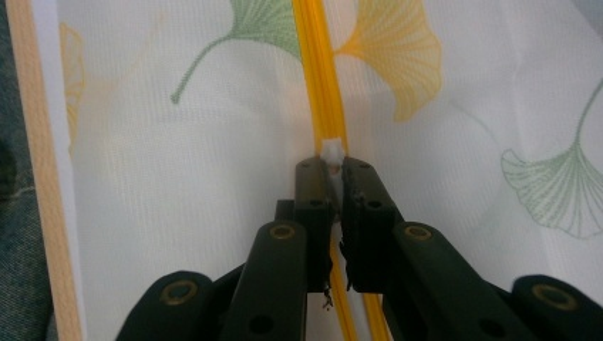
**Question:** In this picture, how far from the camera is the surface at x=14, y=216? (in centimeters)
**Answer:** Approx. 17.8cm.

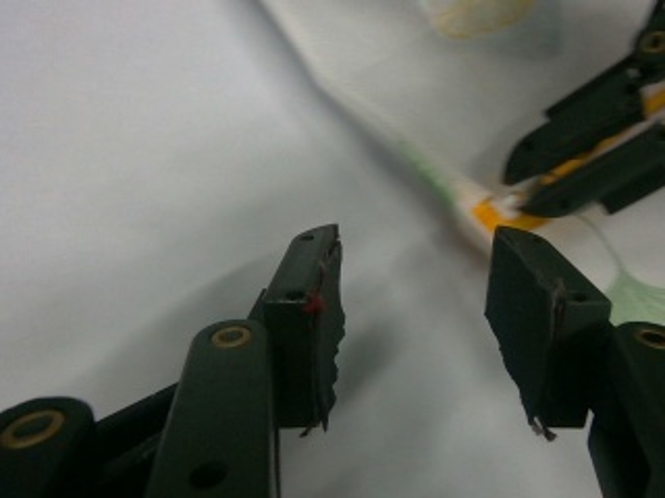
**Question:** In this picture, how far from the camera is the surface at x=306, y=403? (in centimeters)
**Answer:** Approx. 7.5cm.

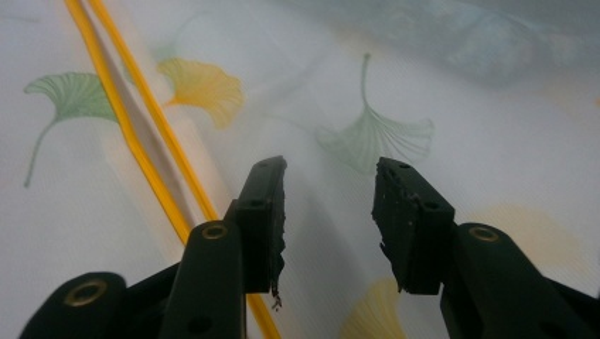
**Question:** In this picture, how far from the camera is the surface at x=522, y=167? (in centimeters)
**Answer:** Approx. 15.2cm.

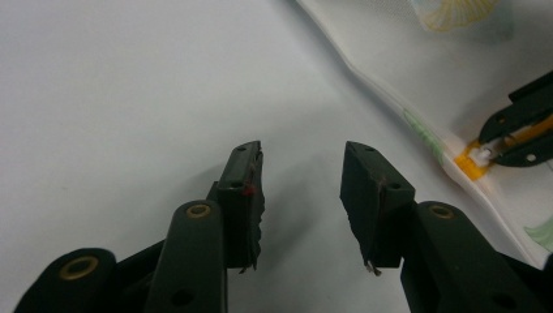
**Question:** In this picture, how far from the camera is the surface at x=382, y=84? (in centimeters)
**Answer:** Approx. 14.9cm.

